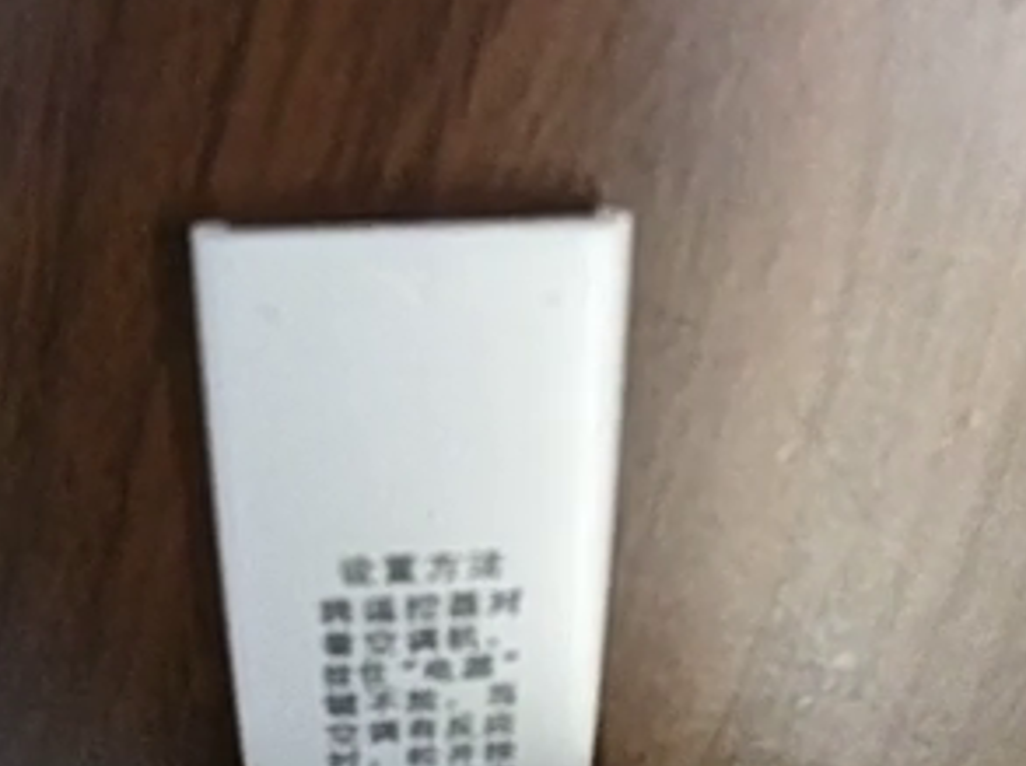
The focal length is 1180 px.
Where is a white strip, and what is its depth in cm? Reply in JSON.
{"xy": [414, 379], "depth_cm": 7.6}
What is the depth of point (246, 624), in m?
0.081
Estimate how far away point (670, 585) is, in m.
0.089
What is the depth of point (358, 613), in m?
0.081
